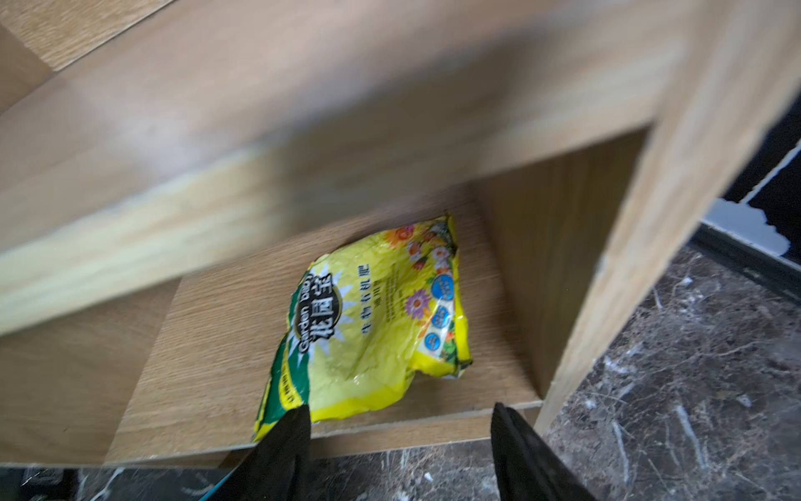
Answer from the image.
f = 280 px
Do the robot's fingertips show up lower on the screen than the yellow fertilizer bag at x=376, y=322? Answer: yes
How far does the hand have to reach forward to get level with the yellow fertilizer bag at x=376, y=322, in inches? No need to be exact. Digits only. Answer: 2
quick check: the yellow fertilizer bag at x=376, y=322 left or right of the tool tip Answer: left
